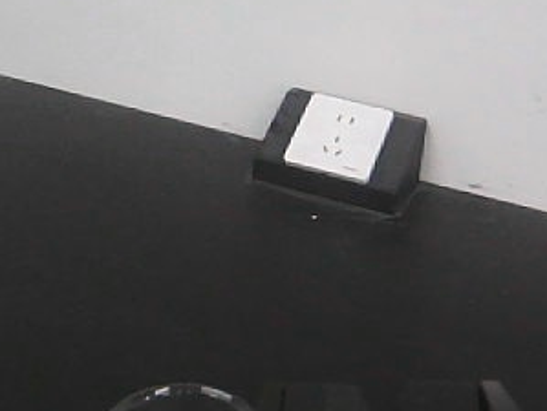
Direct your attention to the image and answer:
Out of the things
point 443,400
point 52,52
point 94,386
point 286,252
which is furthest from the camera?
point 52,52

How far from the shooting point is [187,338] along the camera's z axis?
638 mm

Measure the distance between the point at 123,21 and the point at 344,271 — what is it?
0.391 meters

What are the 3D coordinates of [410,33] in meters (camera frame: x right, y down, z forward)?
(0.128, -0.161, 0.836)

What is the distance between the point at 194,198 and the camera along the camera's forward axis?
0.828 metres

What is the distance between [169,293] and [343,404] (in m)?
0.587

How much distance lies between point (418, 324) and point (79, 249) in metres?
0.273

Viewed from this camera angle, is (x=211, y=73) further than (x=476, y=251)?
Yes

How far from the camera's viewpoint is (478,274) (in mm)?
742

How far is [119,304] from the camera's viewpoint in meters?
0.671

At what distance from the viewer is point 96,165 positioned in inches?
34.19

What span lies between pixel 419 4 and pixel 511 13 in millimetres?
85

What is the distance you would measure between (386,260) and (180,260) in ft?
0.557

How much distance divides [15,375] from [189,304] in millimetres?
134

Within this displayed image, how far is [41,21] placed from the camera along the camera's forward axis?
3.264ft

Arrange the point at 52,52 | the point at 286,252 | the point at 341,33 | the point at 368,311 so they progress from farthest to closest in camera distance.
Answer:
1. the point at 52,52
2. the point at 341,33
3. the point at 286,252
4. the point at 368,311

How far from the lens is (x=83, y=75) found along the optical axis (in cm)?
100.3

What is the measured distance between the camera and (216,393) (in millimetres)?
448

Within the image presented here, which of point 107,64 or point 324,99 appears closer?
point 324,99

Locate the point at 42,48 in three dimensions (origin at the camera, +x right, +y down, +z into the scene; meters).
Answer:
(-0.245, -0.169, 1.010)

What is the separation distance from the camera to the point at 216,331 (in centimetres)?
64.9

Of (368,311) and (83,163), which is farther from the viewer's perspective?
(83,163)

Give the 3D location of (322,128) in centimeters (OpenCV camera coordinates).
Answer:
(4.7, -7.3, 86.0)
